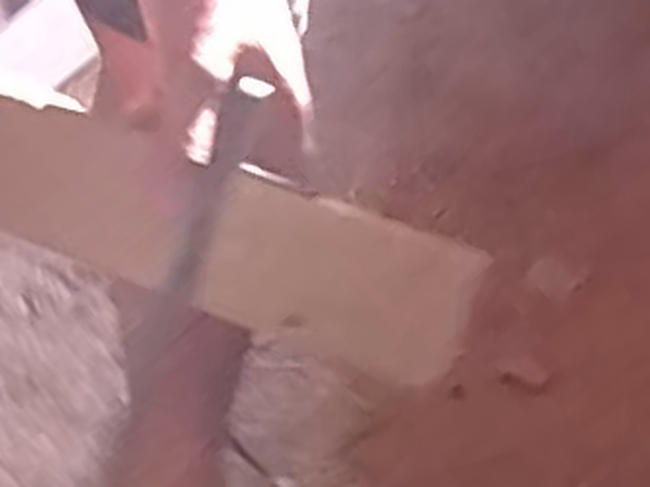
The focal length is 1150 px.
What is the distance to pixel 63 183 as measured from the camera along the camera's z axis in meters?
0.50

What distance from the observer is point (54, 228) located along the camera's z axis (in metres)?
0.50

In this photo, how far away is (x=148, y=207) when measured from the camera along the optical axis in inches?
19.55

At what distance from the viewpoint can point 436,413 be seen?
1103mm

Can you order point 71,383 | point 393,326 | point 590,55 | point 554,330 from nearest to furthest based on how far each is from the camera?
point 393,326 < point 71,383 < point 554,330 < point 590,55

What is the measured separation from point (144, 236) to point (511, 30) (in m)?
1.37

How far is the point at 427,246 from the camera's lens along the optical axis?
0.49 m

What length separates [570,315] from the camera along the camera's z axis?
119.6 centimetres

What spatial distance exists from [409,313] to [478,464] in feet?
1.96

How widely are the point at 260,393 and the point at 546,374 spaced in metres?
0.28

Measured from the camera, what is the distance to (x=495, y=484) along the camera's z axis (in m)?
1.02

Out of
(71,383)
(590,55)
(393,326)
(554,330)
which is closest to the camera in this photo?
(393,326)

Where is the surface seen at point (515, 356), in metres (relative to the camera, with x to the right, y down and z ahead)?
(0.189, 0.112, 1.156)

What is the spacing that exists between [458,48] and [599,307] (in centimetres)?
70.8

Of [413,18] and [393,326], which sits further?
[413,18]

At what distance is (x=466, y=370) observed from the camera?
1143 mm

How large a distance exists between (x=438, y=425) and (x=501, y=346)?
12.6 centimetres

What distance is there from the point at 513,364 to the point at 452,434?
0.11 m

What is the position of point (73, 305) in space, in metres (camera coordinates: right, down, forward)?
(-0.247, 0.061, 1.124)

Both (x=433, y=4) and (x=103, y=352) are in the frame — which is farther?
(x=433, y=4)

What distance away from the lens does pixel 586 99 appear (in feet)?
5.43

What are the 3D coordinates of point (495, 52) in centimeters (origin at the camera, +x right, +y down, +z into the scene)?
(25.9, -29.1, 176.4)

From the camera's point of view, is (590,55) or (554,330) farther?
(590,55)
